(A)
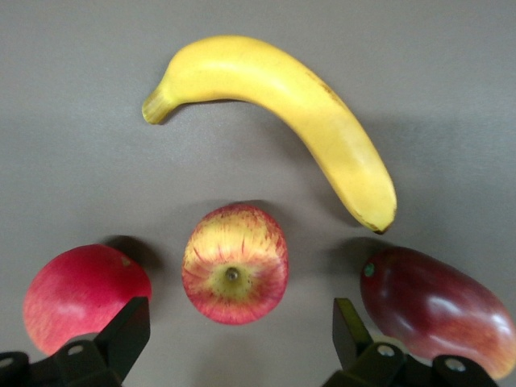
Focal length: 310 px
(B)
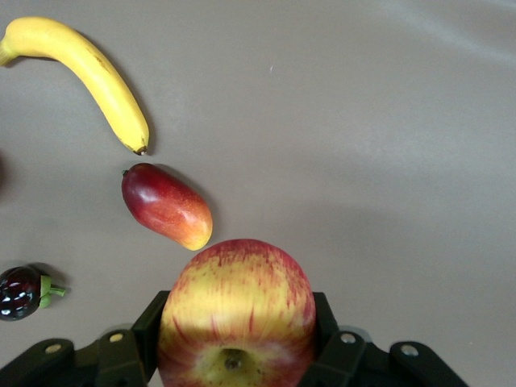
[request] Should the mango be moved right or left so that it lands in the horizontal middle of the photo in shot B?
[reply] right
